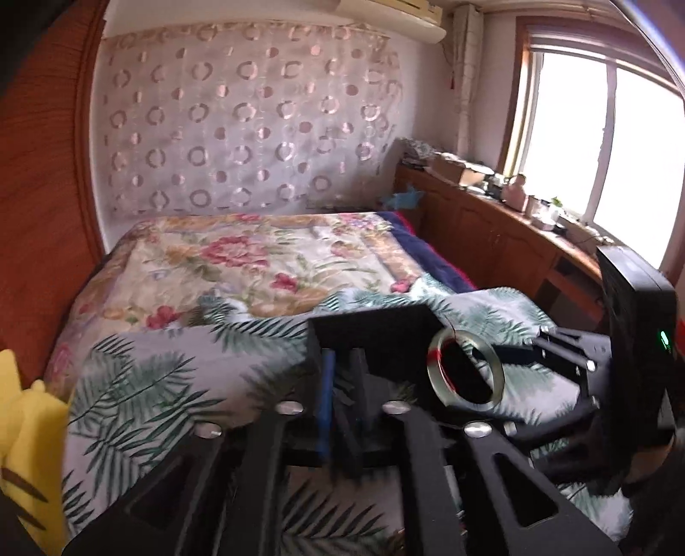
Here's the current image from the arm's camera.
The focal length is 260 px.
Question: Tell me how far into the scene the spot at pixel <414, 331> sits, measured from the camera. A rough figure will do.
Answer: 26 cm

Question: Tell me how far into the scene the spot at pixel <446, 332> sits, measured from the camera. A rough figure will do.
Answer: 18 cm

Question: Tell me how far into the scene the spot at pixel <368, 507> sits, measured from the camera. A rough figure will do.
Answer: 14 cm

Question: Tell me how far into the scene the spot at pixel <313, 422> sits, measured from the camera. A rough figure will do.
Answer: 7 cm

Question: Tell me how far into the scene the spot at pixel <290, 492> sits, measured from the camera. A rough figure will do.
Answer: 15 cm

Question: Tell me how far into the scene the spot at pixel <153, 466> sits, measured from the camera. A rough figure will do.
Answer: 13 cm

